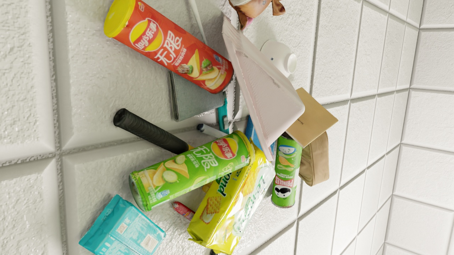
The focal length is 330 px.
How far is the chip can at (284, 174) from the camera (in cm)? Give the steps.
Edge pixels: (289, 136), (281, 208)
Real size across the view ≈ 20.1 cm
Apparent size = sqrt((289 - 281)^2 + (208 - 136)^2) = 72 px
Depth = focal length * real size / apparent size = 330 * 20.1 / 72 = 92.1 cm
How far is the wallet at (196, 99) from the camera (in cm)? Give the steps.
Edge pixels: (170, 96), (225, 96)
Real size across the view ≈ 10.8 cm
Apparent size = 225 - 170 = 55 px
Depth = focal length * real size / apparent size = 330 * 10.8 / 55 = 64.8 cm
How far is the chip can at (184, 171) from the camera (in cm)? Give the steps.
Edge pixels: (133, 195), (250, 141)
Real size across the view ≈ 22.8 cm
Apparent size = sqrt((250 - 133)^2 + (195 - 141)^2) = 129 px
Depth = focal length * real size / apparent size = 330 * 22.8 / 129 = 58.3 cm
